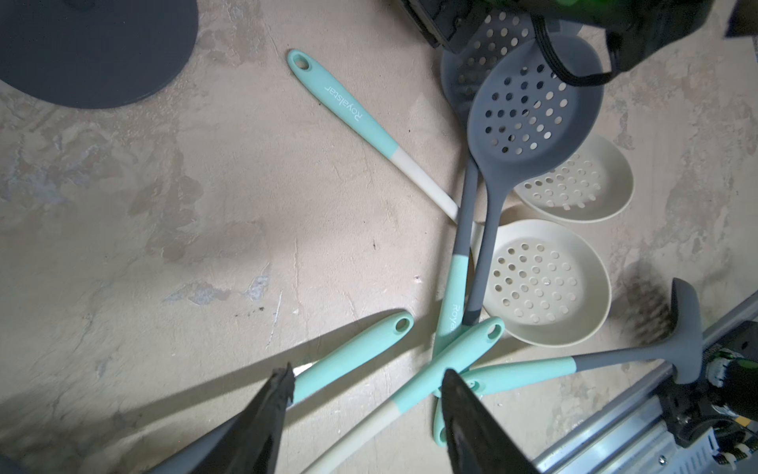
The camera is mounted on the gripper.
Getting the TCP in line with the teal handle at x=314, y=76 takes 0.040 m to the left and 0.095 m up.
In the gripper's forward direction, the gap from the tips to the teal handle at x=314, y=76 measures 0.172 m.
